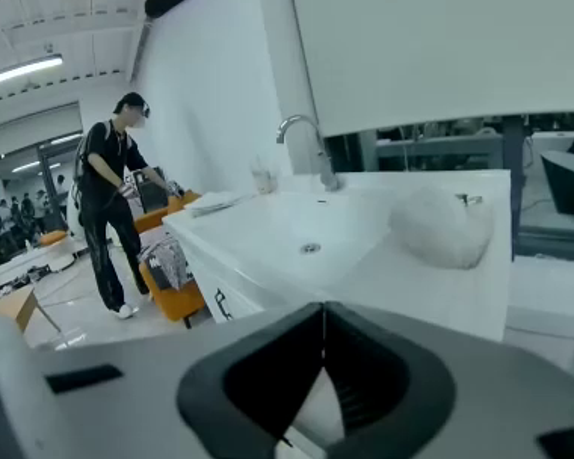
Could you tell me how far apart pixel <245, 278> and pixel <174, 171> really are?
Answer: About 102.3 inches, straight-line.
Which is the far one, the washbasin counter at <438, 289> or pixel <203, 222>?
Answer: It would be pixel <203, 222>.
camera to pixel <174, 171> distance pls
Answer: I'd estimate 99.3 inches.
what is distance of pixel <292, 2> to the camera
Answer: It's roughly 28.3 inches from the lens.
I'd like the distance from the camera to pixel <367, 212>.
Answer: About 22.6 inches from the camera.
Who's closer to the camera, pixel <535, 187> or pixel <245, 278>?
Answer: Pixel <245, 278>, it seems.
From this vantage point, how far off is pixel <262, 280>?
Answer: Somewhere near 13.3 inches.
